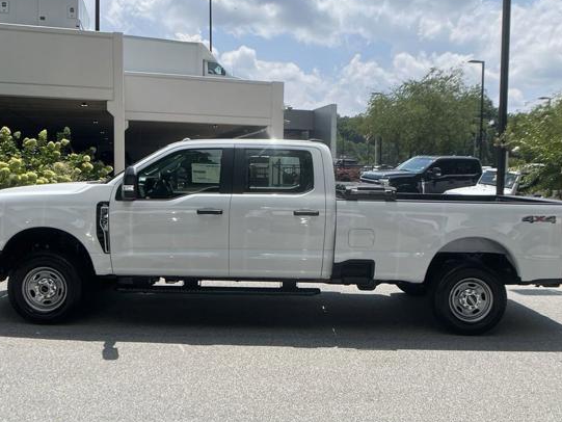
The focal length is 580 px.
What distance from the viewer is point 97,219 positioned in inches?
233

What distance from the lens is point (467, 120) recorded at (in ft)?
127

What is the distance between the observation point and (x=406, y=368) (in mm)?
5156

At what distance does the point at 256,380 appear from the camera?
15.6ft

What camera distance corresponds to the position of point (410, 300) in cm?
767

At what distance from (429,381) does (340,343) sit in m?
1.17

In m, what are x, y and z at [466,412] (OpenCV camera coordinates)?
(1.36, 1.47, 4.27)

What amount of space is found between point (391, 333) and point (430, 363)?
37.7 inches

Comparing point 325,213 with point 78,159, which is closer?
point 325,213

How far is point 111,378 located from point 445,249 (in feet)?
11.4

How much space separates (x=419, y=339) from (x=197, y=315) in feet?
8.18

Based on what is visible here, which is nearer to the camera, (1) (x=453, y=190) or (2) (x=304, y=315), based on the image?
(2) (x=304, y=315)

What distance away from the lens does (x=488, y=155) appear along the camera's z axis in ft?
244

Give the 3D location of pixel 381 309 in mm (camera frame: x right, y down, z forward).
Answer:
(1262, 1228, 7258)

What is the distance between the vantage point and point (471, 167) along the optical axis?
21.2 m

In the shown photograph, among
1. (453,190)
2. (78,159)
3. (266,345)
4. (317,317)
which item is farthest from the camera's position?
(453,190)

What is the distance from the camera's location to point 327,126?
3877 centimetres

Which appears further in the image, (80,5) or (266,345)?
(80,5)

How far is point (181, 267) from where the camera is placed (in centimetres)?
598

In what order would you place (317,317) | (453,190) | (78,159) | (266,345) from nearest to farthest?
(266,345) → (317,317) → (78,159) → (453,190)

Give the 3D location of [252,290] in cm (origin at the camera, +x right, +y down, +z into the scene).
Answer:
(-29, 83, 604)

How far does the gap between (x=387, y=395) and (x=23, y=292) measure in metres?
3.85

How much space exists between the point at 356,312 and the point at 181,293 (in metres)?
2.25
